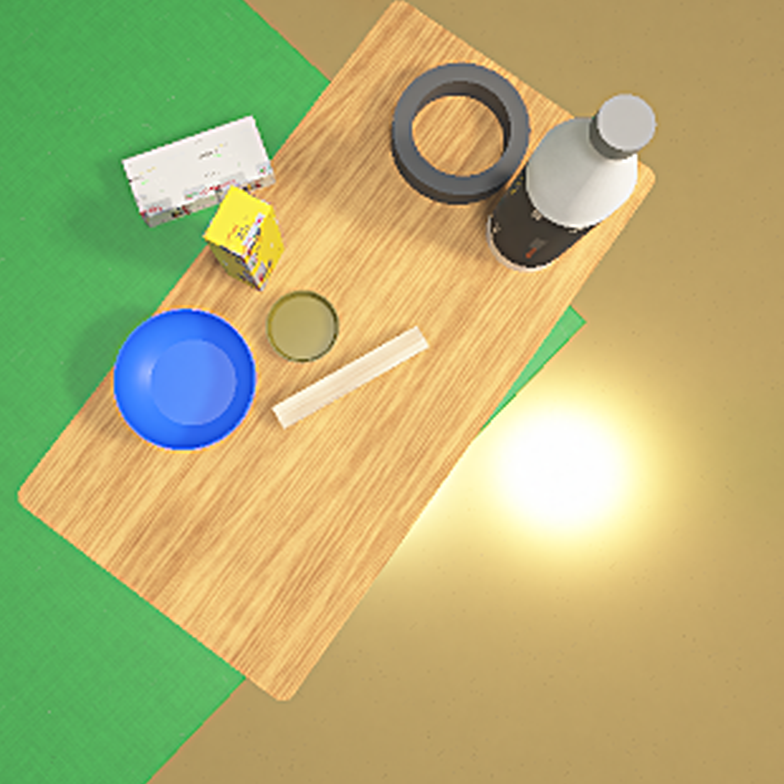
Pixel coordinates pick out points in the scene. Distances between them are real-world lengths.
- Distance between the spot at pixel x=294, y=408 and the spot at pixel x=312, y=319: 7.1 centimetres
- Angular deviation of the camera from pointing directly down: 6 deg
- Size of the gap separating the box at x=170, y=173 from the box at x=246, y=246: 3.1 centimetres
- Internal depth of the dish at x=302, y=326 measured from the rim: 0.8 centimetres
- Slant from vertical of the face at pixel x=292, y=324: 90 deg
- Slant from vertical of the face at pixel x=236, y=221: 90 deg
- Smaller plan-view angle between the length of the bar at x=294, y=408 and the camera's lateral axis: 30 deg
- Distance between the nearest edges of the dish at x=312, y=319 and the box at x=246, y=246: 1.5 centimetres
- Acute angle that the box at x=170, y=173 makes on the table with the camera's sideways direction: 21 deg
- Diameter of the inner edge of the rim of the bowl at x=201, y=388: 10.1 centimetres
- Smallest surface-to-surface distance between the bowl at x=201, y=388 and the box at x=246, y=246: 3.5 centimetres
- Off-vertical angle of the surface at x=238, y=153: 90 deg
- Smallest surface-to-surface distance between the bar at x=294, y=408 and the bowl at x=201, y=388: 1.7 centimetres
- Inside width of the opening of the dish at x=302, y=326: 5.4 centimetres
